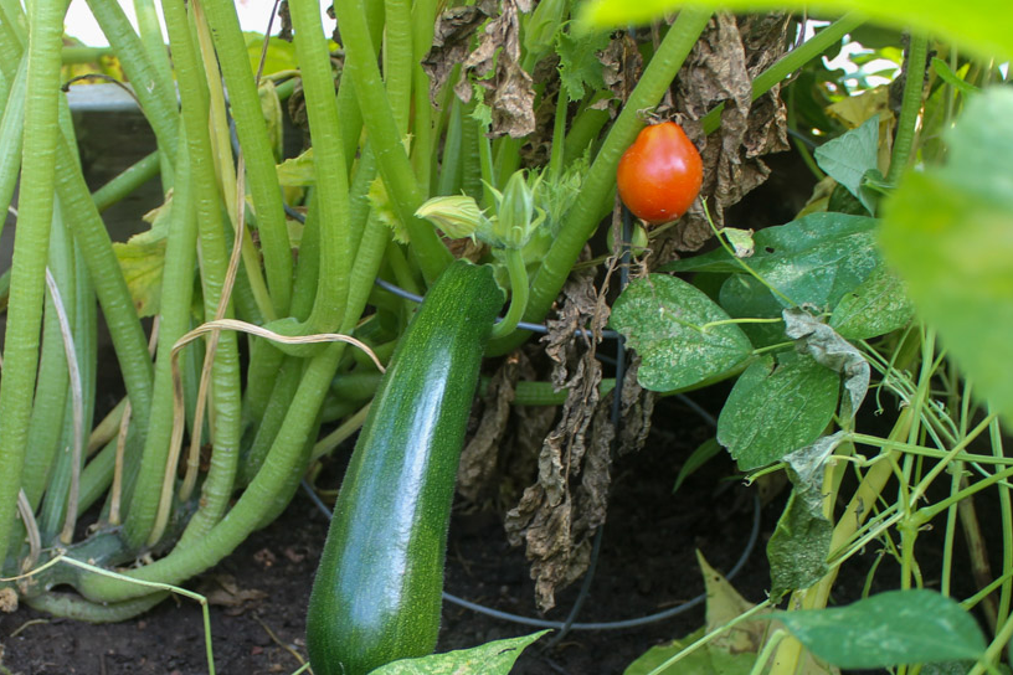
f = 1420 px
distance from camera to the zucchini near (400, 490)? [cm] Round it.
About 77cm.
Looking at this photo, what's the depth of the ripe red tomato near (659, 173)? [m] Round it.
About 0.74m.
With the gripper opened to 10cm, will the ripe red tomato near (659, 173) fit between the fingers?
Yes.
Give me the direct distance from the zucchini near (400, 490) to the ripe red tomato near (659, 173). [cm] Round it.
About 22cm.
